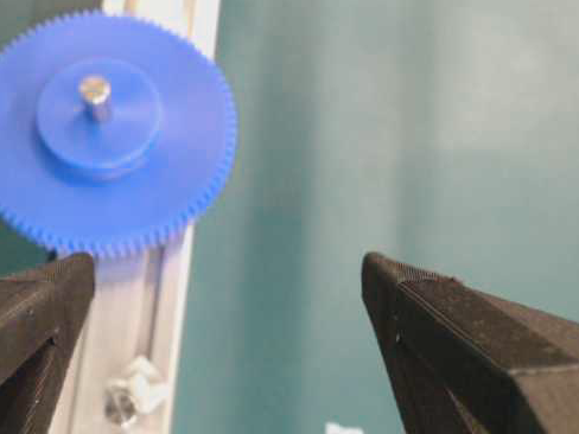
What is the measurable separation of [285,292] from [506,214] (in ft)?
0.43

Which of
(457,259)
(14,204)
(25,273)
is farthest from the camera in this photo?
(457,259)

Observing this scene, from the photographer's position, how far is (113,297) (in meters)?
0.35

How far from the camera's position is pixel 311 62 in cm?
43.7

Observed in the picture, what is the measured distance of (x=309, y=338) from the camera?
1.257 ft

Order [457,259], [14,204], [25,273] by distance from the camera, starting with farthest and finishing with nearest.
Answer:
[457,259] > [14,204] > [25,273]

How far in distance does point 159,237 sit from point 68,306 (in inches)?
7.90

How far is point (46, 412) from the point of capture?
0.443 ft

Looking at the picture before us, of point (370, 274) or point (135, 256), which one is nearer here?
point (370, 274)

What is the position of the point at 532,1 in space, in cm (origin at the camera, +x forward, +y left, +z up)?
(46.3, -14.5, 12.9)

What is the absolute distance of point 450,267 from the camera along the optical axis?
40.7cm

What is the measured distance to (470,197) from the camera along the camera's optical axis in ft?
1.39

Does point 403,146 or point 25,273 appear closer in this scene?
point 25,273

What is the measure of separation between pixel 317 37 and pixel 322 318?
165 mm

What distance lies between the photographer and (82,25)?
0.36 metres

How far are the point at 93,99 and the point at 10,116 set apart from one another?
4.9 cm

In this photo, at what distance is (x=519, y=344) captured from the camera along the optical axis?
107mm

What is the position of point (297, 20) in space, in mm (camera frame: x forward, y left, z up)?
(444, -4, 114)

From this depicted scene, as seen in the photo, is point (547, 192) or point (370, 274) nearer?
point (370, 274)

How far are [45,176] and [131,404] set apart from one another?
0.11m

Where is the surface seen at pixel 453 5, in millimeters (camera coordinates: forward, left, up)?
(457, -97, 126)

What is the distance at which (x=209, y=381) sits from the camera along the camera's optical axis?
37.0 cm

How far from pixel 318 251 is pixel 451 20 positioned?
0.17m
